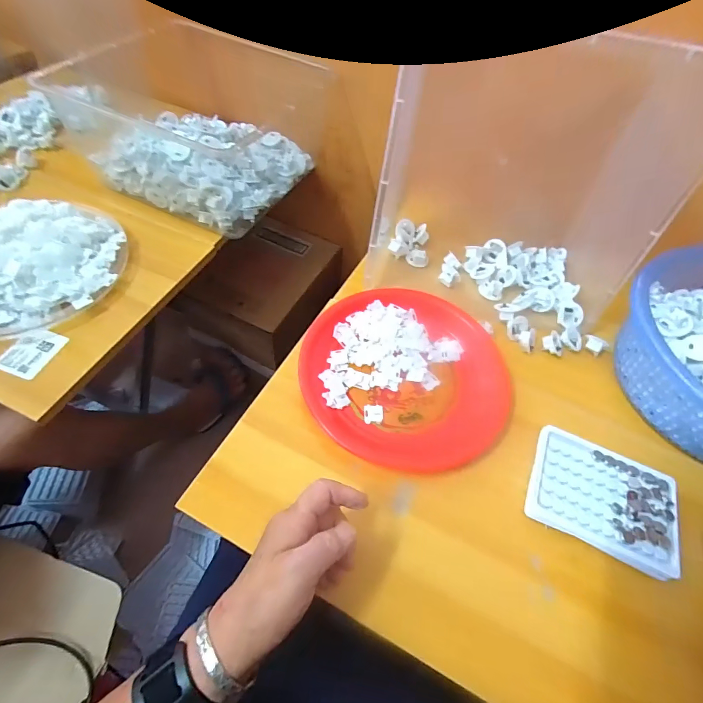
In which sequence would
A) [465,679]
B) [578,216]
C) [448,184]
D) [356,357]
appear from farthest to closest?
[448,184], [578,216], [356,357], [465,679]

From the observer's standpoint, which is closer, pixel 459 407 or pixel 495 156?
pixel 459 407

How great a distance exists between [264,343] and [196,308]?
22.5 centimetres

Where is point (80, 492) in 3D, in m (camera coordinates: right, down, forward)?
(-0.518, 0.270, 0.749)

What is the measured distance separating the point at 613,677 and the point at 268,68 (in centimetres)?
90.2

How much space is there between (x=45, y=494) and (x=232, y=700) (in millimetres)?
634

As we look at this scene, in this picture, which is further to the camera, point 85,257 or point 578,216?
point 578,216

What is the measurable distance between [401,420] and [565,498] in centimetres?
17.2

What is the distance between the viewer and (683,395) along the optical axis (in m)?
0.379

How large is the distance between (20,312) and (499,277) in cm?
60.0

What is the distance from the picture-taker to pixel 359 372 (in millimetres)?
453

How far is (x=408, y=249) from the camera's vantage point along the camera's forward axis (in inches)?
21.93

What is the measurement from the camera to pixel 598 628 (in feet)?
1.110

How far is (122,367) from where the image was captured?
2.968 ft

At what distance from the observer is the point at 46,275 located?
1.529ft

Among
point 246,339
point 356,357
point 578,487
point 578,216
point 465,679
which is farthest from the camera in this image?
point 246,339

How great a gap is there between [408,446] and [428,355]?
11.8 cm

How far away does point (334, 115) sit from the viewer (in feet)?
2.171

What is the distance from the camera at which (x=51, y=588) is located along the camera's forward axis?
0.515 metres

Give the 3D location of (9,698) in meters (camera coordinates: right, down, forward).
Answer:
(-0.377, 0.383, 0.432)

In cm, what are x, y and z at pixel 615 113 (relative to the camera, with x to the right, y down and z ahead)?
(32.2, -29.1, 47.8)

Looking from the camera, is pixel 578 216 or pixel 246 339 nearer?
pixel 578 216

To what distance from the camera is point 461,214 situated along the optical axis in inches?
24.54
